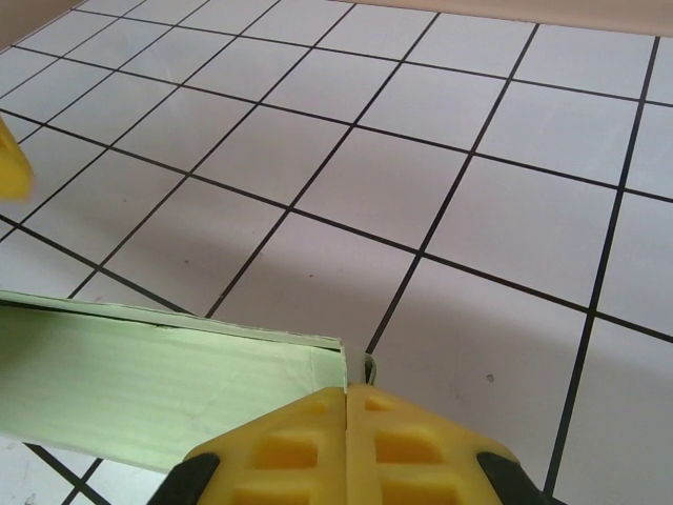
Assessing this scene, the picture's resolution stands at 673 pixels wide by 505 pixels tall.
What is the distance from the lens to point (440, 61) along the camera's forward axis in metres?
0.383

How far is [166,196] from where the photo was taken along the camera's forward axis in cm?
32.7

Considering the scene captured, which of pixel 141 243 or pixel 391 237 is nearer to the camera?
pixel 391 237

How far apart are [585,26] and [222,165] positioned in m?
0.359

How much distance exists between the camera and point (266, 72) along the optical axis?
413 mm

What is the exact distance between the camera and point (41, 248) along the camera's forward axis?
0.311 m

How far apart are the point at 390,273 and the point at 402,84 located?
20.1cm

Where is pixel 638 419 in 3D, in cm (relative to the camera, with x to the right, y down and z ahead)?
(14.1, 7.6, 19.2)

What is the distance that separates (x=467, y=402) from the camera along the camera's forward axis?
0.679 ft

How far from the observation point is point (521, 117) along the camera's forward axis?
0.324m

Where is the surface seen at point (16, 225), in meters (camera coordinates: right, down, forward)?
(-0.257, -0.025, 0.330)

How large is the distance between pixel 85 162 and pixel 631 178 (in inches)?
17.02

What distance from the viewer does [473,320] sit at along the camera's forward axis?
23.2 centimetres

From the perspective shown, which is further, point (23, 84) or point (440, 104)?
point (23, 84)

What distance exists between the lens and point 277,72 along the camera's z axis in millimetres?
411

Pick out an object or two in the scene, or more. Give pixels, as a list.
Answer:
- paper box (159, 384)

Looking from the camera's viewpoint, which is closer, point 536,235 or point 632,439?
point 632,439

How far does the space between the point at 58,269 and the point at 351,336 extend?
220 millimetres
